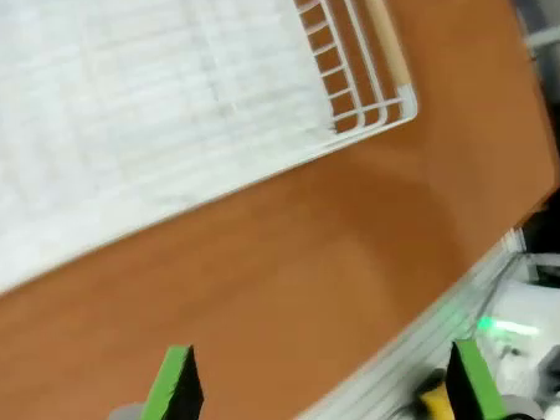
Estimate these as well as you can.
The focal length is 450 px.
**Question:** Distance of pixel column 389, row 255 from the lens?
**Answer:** about 21.3 inches

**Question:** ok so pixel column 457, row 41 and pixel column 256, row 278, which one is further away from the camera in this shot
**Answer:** pixel column 457, row 41

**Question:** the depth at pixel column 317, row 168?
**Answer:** about 19.2 inches

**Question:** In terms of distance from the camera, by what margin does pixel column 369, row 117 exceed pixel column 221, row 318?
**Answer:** about 4.1 inches

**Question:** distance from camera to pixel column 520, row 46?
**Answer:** about 30.2 inches

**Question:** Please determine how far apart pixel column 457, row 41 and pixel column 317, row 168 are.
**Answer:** about 14.1 inches

